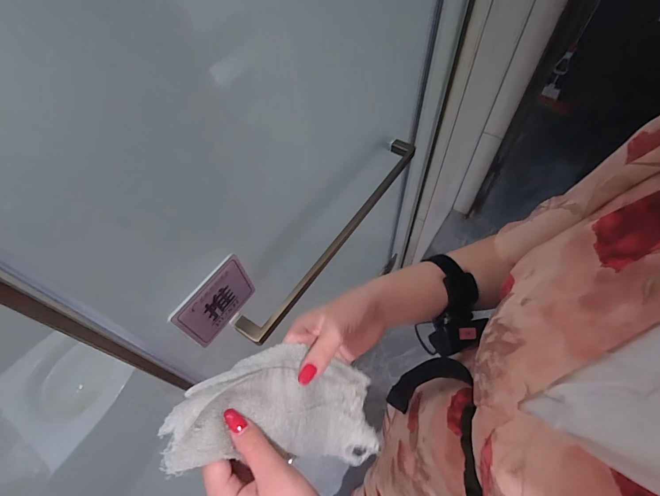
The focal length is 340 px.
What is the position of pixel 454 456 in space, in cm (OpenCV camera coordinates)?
(12.1, 20.3, 33.3)

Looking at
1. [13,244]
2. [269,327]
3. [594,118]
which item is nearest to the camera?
[269,327]

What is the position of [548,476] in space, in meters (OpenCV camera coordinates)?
(0.118, 0.123, 0.186)

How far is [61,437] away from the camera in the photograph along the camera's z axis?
97.3 centimetres

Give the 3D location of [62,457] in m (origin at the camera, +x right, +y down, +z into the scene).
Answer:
(-0.741, 0.580, 0.951)

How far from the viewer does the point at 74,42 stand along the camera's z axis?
0.57m

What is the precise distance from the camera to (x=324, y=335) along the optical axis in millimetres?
315

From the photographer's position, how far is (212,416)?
261mm

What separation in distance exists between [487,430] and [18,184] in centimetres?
90.1

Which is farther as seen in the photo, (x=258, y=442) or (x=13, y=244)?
(x=13, y=244)

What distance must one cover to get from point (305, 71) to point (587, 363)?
816 mm

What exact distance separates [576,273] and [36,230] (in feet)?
3.08

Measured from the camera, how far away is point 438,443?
0.36 meters

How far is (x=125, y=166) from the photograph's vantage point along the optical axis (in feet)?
2.49

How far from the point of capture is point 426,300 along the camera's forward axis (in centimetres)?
36.7

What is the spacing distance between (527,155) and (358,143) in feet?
3.44

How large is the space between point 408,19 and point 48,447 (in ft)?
4.54

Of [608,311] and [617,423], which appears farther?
[608,311]

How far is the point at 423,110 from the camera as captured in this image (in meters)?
0.91

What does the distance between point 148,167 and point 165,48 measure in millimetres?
272

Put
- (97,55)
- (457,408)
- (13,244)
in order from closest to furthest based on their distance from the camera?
1. (457,408)
2. (97,55)
3. (13,244)

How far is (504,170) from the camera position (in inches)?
63.68

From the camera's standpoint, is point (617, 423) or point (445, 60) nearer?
point (617, 423)
